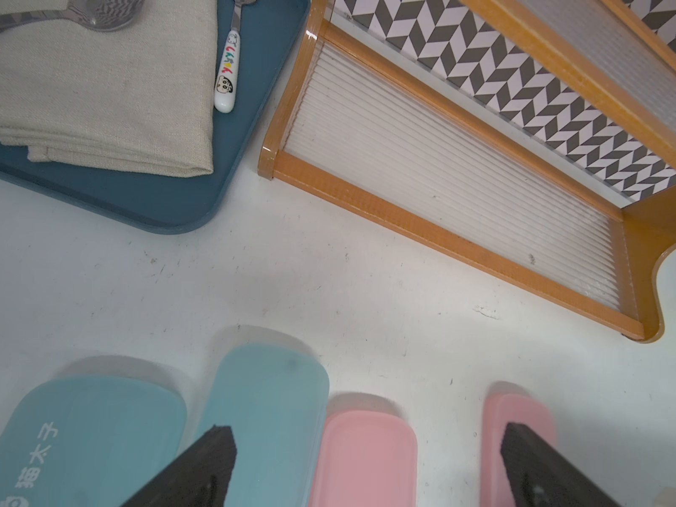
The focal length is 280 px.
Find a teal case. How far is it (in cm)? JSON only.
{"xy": [272, 395], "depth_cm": 20.1}
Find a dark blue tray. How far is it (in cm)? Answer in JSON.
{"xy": [144, 198], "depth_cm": 20.9}
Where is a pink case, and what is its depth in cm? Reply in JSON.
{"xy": [368, 447], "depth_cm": 21.5}
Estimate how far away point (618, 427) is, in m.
0.333
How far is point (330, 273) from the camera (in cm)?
25.3
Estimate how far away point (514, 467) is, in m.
0.079
